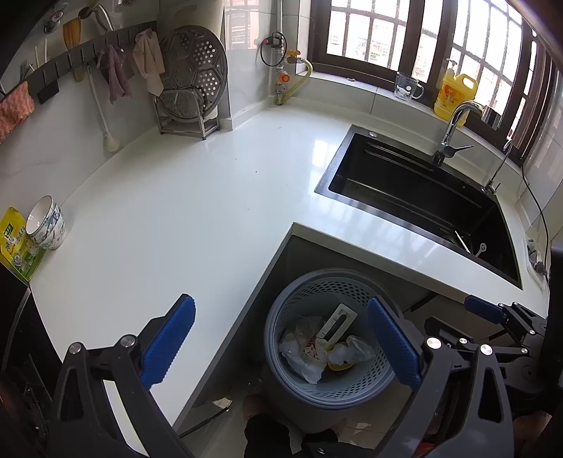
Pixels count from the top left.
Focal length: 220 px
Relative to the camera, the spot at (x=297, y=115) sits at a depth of 27.8 in.
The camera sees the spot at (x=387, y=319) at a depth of 3.5 in.
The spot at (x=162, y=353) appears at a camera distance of 2.9 in.
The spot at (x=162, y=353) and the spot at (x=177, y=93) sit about 27.0 in from each other.
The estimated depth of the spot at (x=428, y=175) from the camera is 24.2 in.
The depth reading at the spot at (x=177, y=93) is 19.3 in.
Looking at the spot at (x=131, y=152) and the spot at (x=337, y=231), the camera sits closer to the spot at (x=337, y=231).
